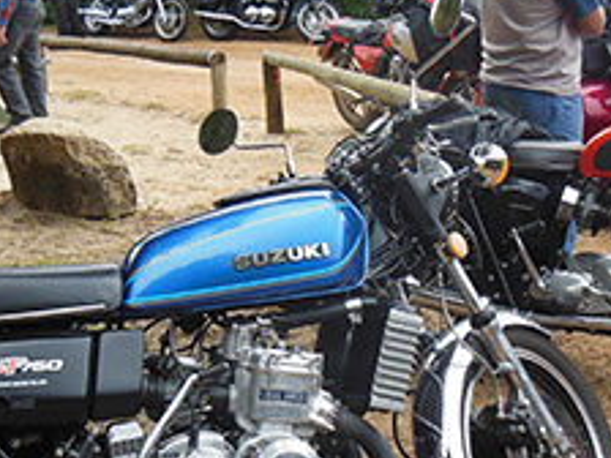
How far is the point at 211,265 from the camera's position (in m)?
2.53

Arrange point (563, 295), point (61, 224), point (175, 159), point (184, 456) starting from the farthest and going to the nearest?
point (175, 159)
point (61, 224)
point (563, 295)
point (184, 456)

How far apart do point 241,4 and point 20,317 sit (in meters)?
15.8

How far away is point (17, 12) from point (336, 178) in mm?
6683

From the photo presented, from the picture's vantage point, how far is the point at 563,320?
157 inches

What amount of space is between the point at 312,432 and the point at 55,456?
541 mm

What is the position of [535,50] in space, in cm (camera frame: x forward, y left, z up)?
(467, -91, 70)

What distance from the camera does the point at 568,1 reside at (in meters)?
4.55

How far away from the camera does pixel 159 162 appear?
26.5ft

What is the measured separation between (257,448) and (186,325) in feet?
1.03

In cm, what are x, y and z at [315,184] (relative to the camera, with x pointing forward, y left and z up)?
(277, -2, 10)

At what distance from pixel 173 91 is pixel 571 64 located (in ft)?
25.7

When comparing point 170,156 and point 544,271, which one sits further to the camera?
point 170,156

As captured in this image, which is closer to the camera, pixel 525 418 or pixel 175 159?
pixel 525 418

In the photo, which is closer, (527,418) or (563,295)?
(527,418)

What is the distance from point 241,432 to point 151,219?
12.8 feet

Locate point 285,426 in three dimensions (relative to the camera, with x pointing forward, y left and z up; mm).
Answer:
(2546, 43, -424)

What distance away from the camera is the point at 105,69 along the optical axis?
47.4 feet

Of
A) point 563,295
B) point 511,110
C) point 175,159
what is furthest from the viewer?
point 175,159

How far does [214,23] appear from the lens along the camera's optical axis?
17.9 m

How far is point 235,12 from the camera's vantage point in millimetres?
17813

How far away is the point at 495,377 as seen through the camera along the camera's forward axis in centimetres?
288

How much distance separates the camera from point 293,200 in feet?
8.78
